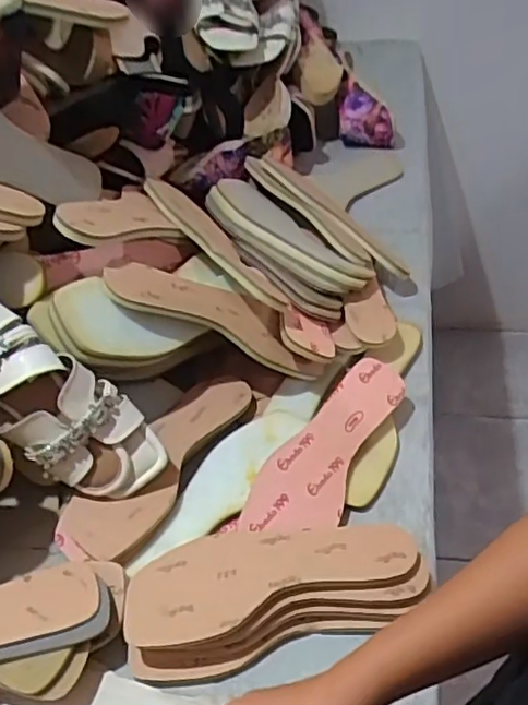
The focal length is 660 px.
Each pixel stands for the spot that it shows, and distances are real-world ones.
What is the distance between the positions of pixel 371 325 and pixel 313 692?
412mm

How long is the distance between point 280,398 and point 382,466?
5.28 inches

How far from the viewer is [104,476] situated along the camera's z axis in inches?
23.48

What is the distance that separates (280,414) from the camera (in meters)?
0.666

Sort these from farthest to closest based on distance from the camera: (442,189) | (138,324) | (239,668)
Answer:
1. (442,189)
2. (138,324)
3. (239,668)

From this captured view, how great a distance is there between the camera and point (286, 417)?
665mm

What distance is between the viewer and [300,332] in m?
0.682

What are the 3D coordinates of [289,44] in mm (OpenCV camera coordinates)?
(40, -444, 1020)

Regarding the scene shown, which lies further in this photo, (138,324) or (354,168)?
(354,168)

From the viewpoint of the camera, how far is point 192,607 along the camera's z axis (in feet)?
1.690

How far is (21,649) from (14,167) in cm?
42.1

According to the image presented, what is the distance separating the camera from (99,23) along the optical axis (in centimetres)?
70.9

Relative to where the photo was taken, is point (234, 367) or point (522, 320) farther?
point (522, 320)

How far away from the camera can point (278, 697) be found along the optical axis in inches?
15.48

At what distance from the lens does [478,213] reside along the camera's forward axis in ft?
5.306

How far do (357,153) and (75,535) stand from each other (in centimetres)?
73.5

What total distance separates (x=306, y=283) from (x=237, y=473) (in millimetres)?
225

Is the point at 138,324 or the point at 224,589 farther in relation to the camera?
the point at 138,324

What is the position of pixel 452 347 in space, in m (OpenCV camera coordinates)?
(0.505, -0.010, 1.762)

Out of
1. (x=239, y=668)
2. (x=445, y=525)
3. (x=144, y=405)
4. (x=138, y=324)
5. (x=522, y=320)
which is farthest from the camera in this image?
(x=522, y=320)

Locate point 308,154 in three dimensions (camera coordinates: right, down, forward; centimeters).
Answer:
(7.1, -30.3, 106.5)

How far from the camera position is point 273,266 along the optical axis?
0.751 meters

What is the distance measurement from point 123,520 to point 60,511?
72mm
